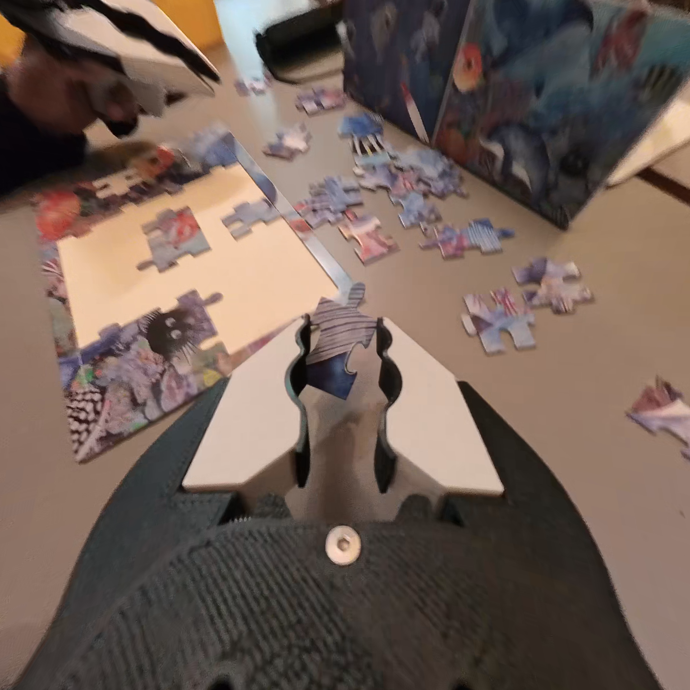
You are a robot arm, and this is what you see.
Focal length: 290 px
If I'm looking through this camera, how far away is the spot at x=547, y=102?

I'd estimate 0.204 m.

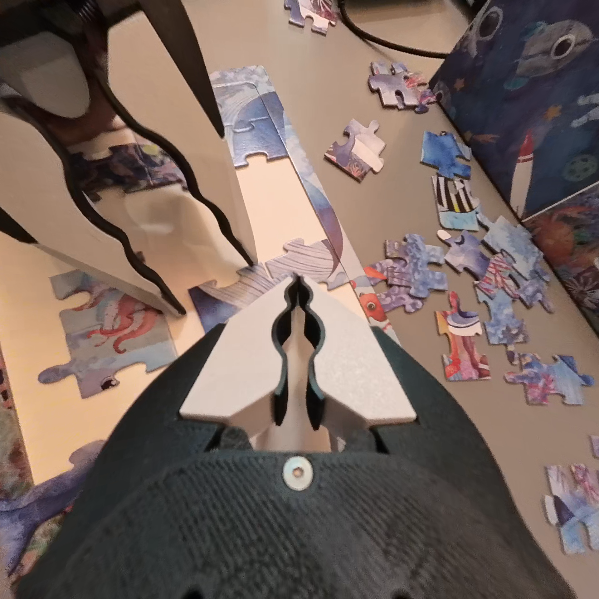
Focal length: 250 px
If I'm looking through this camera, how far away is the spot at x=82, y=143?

I'd estimate 0.157 m.

